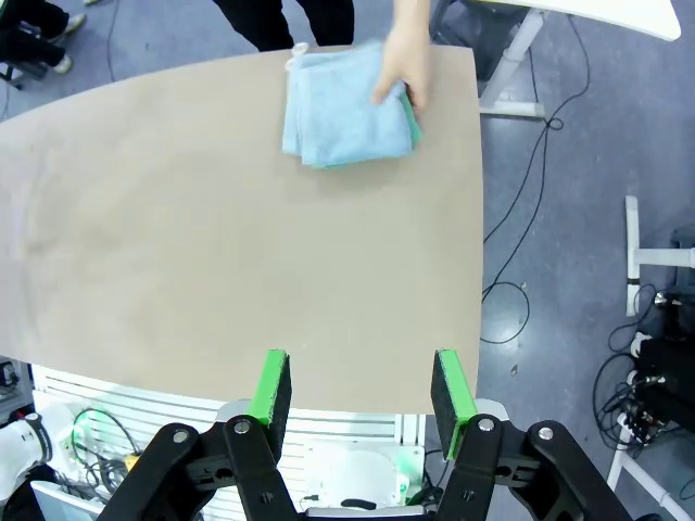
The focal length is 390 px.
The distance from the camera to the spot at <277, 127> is 60.2 centimeters.
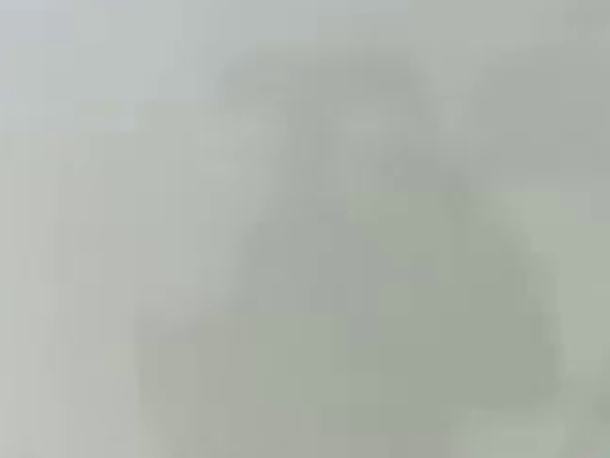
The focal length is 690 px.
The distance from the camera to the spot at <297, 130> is 27.8 centimeters.
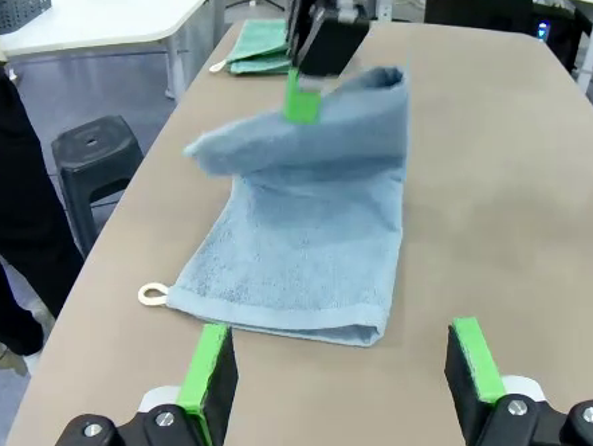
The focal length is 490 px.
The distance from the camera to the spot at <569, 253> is 40.8 centimeters.
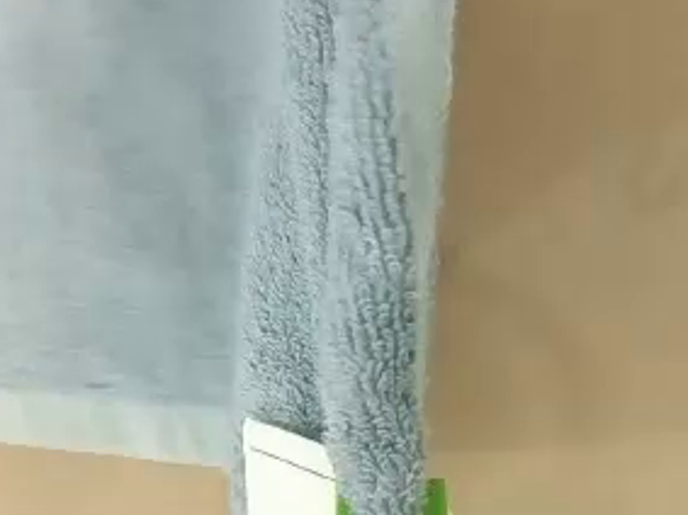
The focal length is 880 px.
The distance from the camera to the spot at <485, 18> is 21.0 centimeters.
